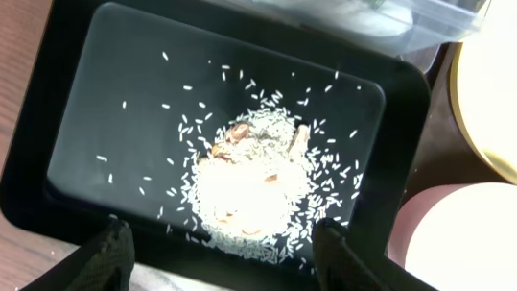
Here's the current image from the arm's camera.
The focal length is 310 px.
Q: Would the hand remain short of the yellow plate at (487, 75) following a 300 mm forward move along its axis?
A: no
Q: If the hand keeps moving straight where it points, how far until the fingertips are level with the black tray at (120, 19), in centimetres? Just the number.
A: 18.9
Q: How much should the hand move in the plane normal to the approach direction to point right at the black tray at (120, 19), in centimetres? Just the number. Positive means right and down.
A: -7.9, -3.9
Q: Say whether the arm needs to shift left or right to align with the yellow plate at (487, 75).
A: right
